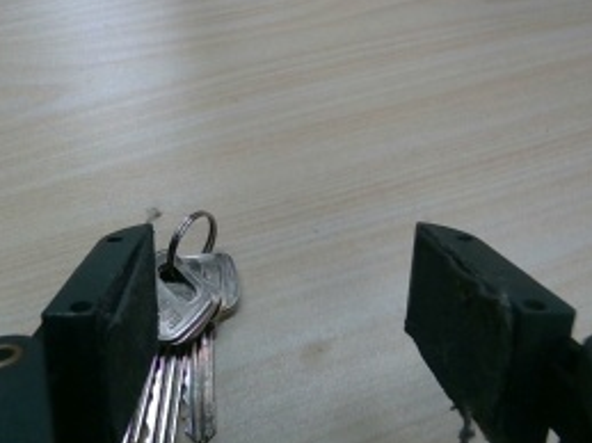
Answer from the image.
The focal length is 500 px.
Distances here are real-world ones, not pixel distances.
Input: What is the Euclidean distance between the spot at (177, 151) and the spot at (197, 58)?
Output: 0.057 meters
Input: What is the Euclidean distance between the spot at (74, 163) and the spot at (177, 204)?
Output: 0.042 meters
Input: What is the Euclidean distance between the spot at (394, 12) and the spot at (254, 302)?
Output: 0.172 meters
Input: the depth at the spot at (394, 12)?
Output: 0.244 meters
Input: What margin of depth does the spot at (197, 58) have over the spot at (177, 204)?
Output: 0.050 meters
